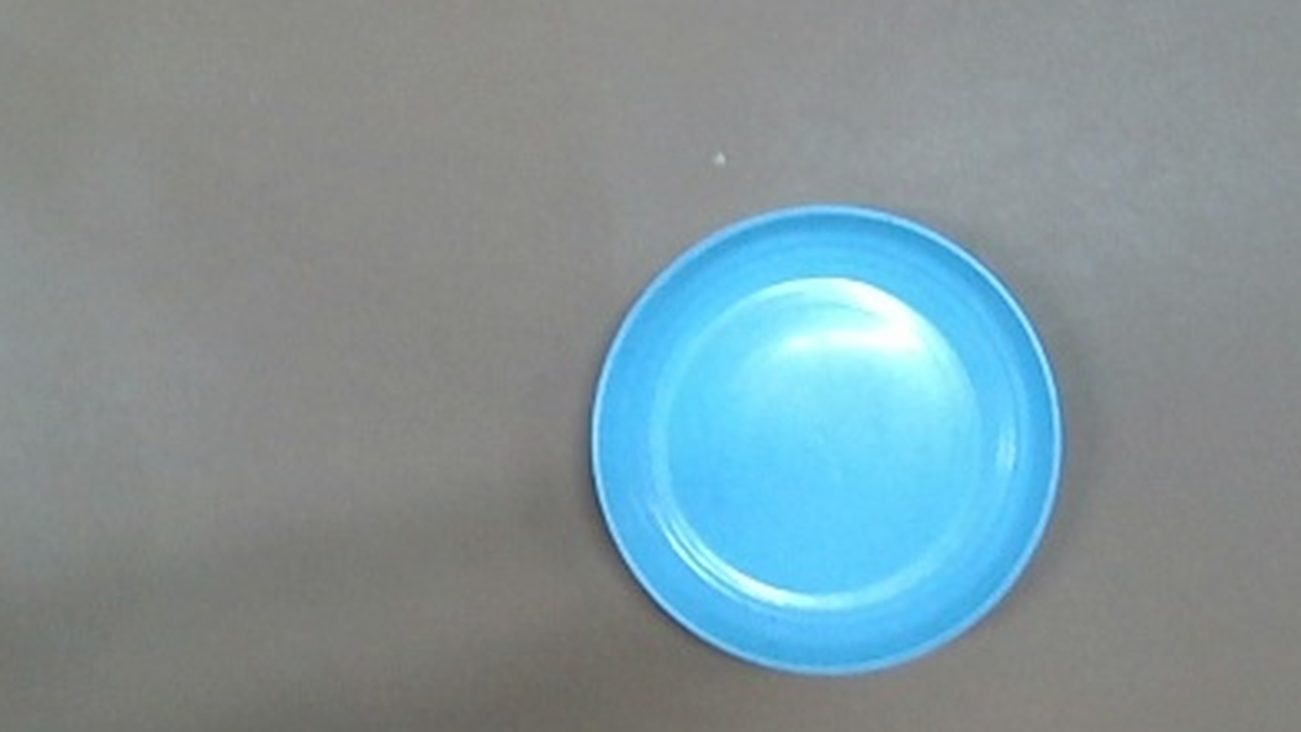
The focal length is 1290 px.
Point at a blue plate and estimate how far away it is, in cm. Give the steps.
Location: (825, 415)
Opposite edges: (594, 442), (1060, 442)
Apparent span = 1060 − 594 = 466 px
Physical span ≈ 19.8 cm
Depth = focal length × physical span ÷ apparent span = 1290 × 19.8 ÷ 466 = 54.8 cm
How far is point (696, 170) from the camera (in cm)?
55.9
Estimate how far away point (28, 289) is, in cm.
57.6
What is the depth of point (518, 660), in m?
0.57
